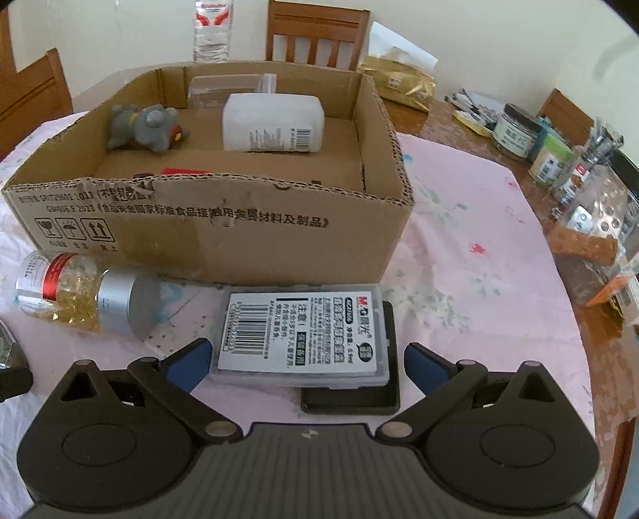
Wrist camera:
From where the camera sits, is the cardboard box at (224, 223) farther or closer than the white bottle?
closer
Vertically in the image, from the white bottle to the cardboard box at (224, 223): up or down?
down
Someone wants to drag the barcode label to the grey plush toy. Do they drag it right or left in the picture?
left
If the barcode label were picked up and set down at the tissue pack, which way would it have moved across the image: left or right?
right
